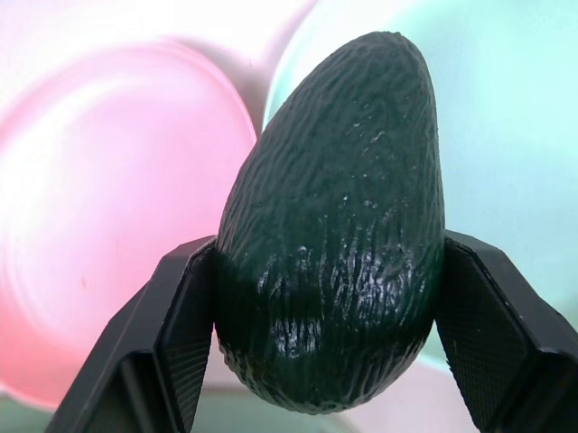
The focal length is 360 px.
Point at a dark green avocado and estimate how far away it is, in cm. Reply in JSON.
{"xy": [330, 239], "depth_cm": 7.0}
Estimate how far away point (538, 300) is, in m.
0.064
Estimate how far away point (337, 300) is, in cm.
6.9
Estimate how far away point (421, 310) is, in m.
0.074
